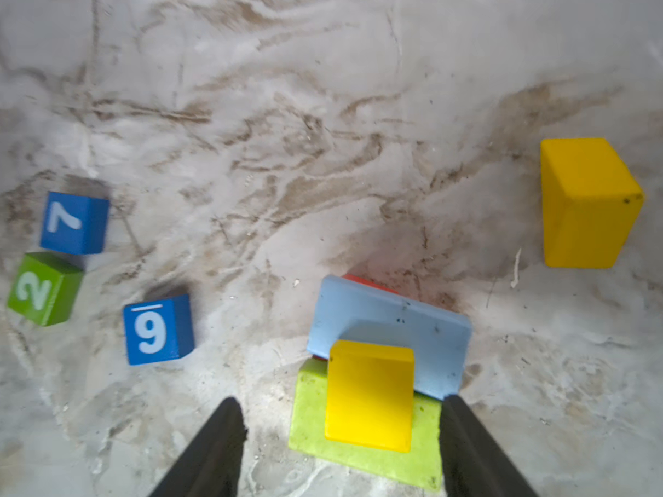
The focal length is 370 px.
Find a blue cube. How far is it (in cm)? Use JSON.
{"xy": [74, 217], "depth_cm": 20.5}
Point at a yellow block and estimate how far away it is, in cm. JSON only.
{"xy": [592, 191], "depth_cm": 15.0}
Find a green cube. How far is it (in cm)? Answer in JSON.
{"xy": [48, 278], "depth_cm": 20.5}
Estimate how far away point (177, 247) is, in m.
0.210
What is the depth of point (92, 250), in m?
0.210
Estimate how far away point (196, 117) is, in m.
0.213
